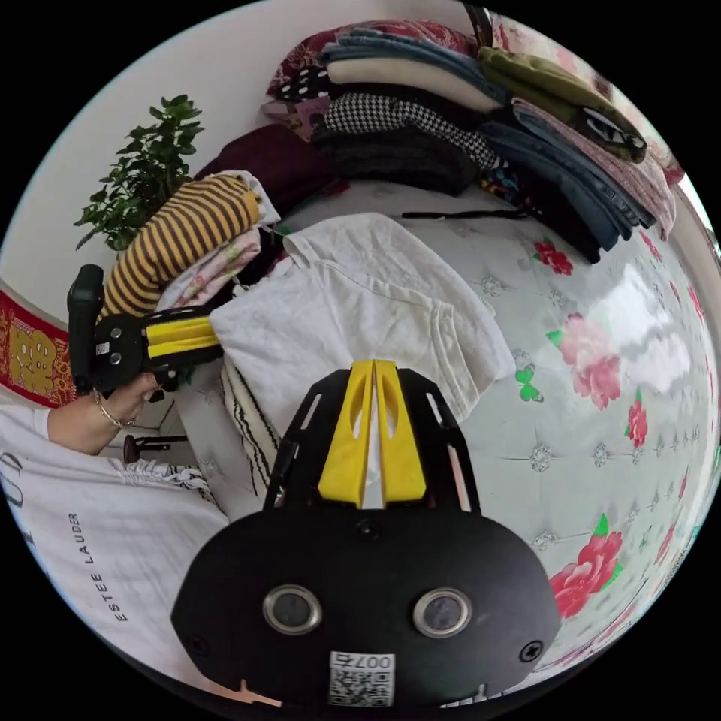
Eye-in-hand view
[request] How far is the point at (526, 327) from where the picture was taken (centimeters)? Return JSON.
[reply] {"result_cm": 28.4}
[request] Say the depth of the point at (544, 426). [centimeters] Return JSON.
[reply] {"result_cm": 24.3}
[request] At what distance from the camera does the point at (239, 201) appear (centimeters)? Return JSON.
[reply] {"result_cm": 24.7}
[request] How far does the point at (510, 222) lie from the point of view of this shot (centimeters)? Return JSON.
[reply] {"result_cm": 34.0}
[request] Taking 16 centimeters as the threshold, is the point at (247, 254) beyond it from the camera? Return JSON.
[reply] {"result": true}
